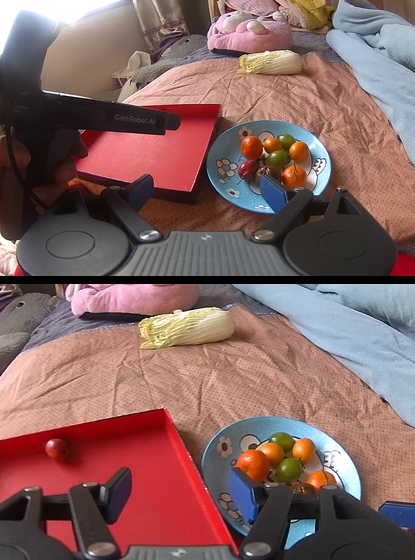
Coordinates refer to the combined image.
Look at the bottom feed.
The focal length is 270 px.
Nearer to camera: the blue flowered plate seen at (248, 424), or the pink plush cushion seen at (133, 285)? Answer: It's the blue flowered plate.
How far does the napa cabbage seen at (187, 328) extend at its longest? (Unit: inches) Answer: Looks like 8.2 in.
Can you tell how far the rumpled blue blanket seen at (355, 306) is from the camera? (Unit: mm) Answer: It's roughly 526 mm from the lens.
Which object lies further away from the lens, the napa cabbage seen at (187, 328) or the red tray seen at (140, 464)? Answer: The napa cabbage, by depth.
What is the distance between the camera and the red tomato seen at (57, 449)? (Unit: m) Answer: Roughly 0.316 m.
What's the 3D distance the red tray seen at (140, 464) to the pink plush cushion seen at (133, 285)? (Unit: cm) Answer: I get 49.2 cm.
